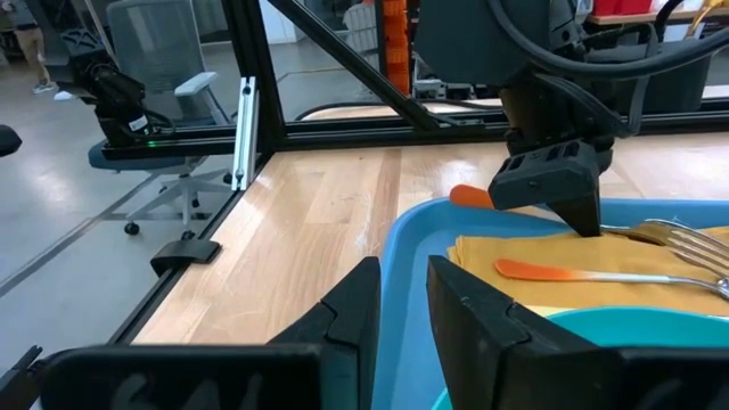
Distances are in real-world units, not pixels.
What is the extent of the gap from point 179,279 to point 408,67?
2217 mm

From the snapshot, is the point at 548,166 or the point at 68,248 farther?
the point at 68,248

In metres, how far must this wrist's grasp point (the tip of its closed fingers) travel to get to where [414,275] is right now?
0.186

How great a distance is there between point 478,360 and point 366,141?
0.458 metres

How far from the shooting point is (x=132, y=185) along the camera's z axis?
239.9 cm

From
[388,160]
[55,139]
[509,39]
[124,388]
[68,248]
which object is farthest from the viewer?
[55,139]

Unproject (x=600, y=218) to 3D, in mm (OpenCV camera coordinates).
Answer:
(194, 9, 303)

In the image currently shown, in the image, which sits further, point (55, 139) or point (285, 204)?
point (55, 139)

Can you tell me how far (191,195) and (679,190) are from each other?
2.101m

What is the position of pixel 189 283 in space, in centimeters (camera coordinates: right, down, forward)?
(-15.0, 6.4, 31.1)

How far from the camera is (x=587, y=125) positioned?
232 mm

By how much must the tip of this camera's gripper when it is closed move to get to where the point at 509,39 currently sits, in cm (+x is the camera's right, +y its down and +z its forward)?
(5.4, -9.4, 5.5)

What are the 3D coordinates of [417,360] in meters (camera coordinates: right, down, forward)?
(0.031, 0.094, 0.226)

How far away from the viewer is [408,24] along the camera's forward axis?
2.099 metres

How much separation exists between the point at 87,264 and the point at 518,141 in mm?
2058

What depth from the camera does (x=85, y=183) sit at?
249.2cm

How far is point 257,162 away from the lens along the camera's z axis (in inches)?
19.58

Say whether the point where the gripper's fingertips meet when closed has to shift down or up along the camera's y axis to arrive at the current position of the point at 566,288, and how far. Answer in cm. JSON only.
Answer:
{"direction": "down", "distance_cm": 3.7}

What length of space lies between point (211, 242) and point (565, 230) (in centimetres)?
31.5

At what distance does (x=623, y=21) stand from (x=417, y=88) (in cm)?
100.5

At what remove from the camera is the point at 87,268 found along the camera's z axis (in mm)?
1696

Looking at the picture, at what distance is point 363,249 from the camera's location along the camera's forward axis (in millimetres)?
326

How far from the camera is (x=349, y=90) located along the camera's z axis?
11.057 ft

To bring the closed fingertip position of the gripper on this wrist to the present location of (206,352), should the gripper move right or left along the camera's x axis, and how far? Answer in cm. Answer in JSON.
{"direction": "left", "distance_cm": 2.6}

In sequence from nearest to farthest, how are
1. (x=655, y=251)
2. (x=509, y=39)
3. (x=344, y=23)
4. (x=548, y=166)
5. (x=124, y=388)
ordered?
1. (x=124, y=388)
2. (x=509, y=39)
3. (x=548, y=166)
4. (x=655, y=251)
5. (x=344, y=23)

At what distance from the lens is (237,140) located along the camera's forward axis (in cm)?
45.9

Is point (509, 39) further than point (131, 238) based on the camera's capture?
No
